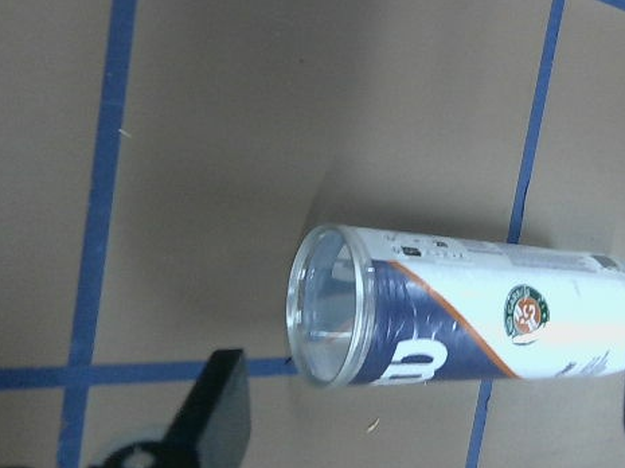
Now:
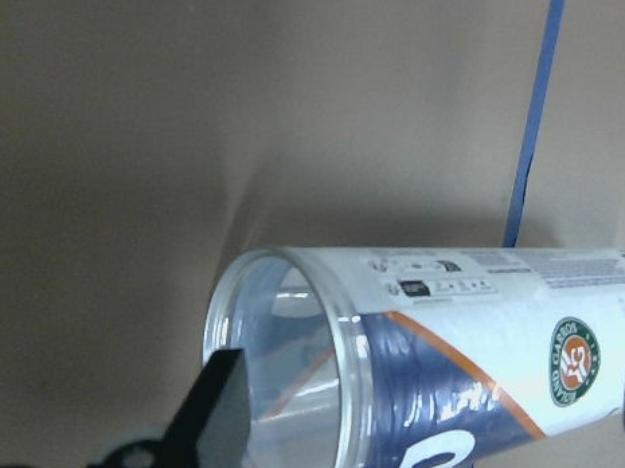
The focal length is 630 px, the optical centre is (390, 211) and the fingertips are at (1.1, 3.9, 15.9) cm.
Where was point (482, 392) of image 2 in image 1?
[452, 320]
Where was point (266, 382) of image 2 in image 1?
[326, 316]
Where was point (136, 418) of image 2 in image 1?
[246, 332]
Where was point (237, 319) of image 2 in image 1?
[310, 272]
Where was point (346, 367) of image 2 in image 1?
[361, 293]
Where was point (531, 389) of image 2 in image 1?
[490, 327]
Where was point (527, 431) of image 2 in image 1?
[489, 357]
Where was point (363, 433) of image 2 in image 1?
[368, 331]
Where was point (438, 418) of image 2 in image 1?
[420, 331]
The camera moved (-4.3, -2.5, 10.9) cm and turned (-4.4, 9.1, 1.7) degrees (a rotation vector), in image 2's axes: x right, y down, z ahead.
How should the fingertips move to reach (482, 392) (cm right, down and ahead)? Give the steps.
In image 1: (452, 320)
Lens distortion: small
Corrected for the turn = (452, 320) rotated by (4.4, -9.1, -1.7) degrees = (354, 270)
Disparity in x = 354 - 482 = -128 px
Pixels from centre = 354 - 390 = -36 px
Depth = (focal length · move right - pixels from centre · move ahead) / disparity = (630 · (-4.3) - (-36) · 10.9) / (-128) = (-2709 - (-392.4)) / (-128) = -2316.6 / (-128) = 18.1 cm
Right of the camera = (x - centre x) · depth / focal length = (482 - 390) · 18.1 / 630 = 2.6 cm
Down from the camera = (y - centre y) · depth / focal length = (392 - 211) · 18.1 / 630 = 5.2 cm
Offset = (right, down, depth) - fingertips = (2.6, 5.2, 18.1) - (1.1, 3.9, 15.9) = (1.5, 1.3, 2.2) cm
Between the fingers? no
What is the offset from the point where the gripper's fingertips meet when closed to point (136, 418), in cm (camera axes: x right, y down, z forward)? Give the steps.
In image 1: (246, 332)
Lens distortion: small
Corrected for the turn = (246, 332) rotated by (4.4, -9.1, -1.7) degrees = (141, 293)
Disparity in y = 293 - 418 = -125 px
Pixels from centre = 293 - 211 = 82 px
Depth = (focal length · move down - pixels from centre · move ahead) / disparity = (630 · (-2.5) - 82 · 10.9) / (-125) = (-1575 - 893.8) / (-125) = -2468.8 / (-125) = 19.8 cm
Right of the camera = (x - centre x) · depth / focal length = (136 - 390) · 19.8 / 630 = -8.0 cm
Down from the camera = (y - centre y) · depth / focal length = (418 - 211) · 19.8 / 630 = 6.5 cm
Offset = (right, down, depth) - fingertips = (-8.0, 6.5, 19.8) - (1.1, 3.9, 15.9) = (-9.1, 2.6, 3.9) cm
Between the fingers? no
